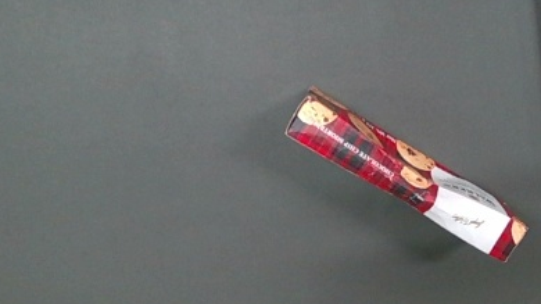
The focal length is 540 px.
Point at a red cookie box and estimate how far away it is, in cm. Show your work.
Location: (325, 125)
Edges: (297, 109), (519, 242)
Span in pixels = √((519 - 297)² + (242 - 109)²) = 259 px
True span ≈ 23.6 cm
Distance = focal length · true span / span in pixels = 540 · 23.6 / 259 = 49.2 cm
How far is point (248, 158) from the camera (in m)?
0.560
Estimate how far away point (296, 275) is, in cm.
58.4
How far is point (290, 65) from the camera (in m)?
0.543
